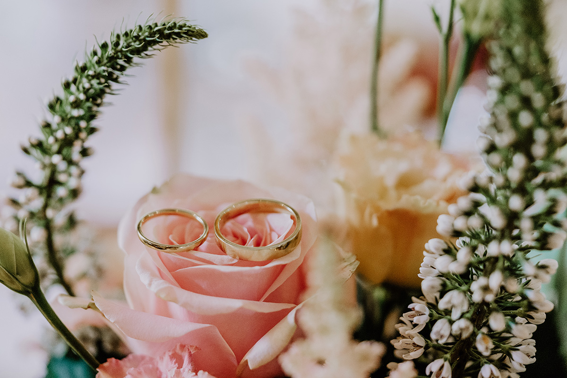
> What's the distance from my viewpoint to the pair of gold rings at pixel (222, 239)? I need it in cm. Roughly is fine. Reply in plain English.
In camera coordinates, the pair of gold rings at pixel (222, 239) has a depth of 15cm.
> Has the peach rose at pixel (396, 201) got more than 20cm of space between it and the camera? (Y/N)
N.
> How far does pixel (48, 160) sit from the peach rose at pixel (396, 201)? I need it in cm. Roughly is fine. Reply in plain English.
Taking depth into account, the peach rose at pixel (396, 201) and pixel (48, 160) are 10cm apart.
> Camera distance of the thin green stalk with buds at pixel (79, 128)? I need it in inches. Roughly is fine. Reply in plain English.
Measured from the camera, the thin green stalk with buds at pixel (79, 128) is 6in away.
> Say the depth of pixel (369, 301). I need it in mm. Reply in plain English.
The z-distance from the camera to pixel (369, 301) is 183mm.
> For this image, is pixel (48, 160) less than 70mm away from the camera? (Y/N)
N.
